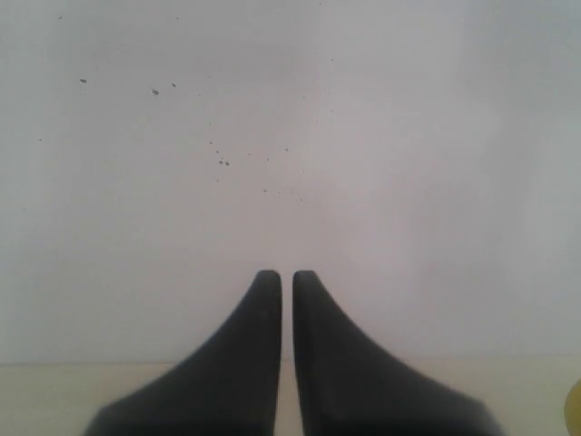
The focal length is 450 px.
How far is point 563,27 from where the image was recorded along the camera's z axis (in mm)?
299

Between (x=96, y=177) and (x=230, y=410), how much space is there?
0.775ft

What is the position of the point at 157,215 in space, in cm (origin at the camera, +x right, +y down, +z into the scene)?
(-8.0, 1.1, 27.3)

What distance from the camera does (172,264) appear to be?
0.280 m

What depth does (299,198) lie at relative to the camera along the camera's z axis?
284 mm

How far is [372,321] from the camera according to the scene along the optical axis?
0.996 ft

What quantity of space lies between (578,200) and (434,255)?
11.3cm

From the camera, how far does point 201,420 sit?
0.169 ft

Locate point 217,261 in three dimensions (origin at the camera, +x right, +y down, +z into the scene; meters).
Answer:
(-0.045, 0.040, 0.283)

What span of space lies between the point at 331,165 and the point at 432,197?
7.4 centimetres

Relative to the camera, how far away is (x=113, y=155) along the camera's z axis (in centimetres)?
26.3

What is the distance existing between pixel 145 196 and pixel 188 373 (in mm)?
217

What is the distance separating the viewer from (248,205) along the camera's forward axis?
279 millimetres

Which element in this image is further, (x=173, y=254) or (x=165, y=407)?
(x=173, y=254)

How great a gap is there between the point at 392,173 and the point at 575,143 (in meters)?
0.134

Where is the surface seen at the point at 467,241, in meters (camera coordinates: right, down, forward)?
(0.123, 0.030, 0.311)

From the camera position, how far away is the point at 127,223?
27.2cm

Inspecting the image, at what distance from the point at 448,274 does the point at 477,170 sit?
0.244ft

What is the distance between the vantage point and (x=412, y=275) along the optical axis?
0.306 m

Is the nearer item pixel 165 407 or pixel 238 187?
pixel 165 407
